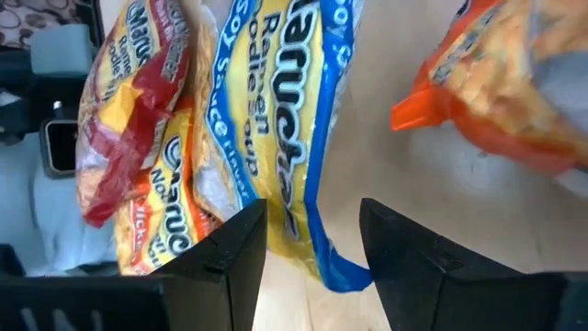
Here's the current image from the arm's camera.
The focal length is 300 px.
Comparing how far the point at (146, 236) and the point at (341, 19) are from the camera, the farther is the point at (146, 236).
